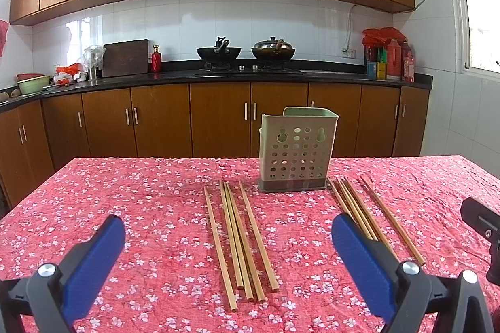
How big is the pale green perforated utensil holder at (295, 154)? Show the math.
True size ~ 14.9 cm
Opposite edges: (297, 191), (299, 106)
Apparent size = sqrt((299 - 297)**2 + (191 - 106)**2) = 85 px
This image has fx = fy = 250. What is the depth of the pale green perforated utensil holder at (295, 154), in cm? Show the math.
Distance from the camera = focal length * true size / apparent size = 250 * 14.9 / 85 = 43.8 cm
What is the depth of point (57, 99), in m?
1.362
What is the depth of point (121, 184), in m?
0.438
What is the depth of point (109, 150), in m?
1.508
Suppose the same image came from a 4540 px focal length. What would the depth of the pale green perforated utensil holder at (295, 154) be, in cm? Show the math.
Distance from the camera = focal length * true size / apparent size = 4540 * 14.9 / 85 = 795.8 cm
